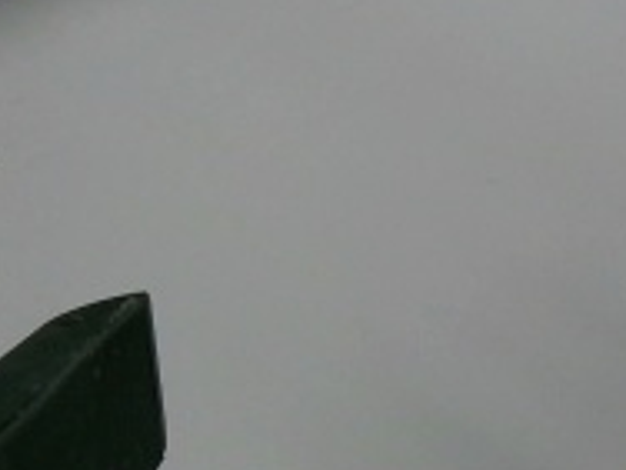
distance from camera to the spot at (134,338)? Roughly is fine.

The z-distance from the camera to the spot at (134,338) is 90 millimetres.

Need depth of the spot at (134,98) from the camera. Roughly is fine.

The distance between the lens and the spot at (134,98) is 368 millimetres.

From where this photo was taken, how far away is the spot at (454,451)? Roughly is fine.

The camera is separated from the spot at (454,451) by 213 millimetres.

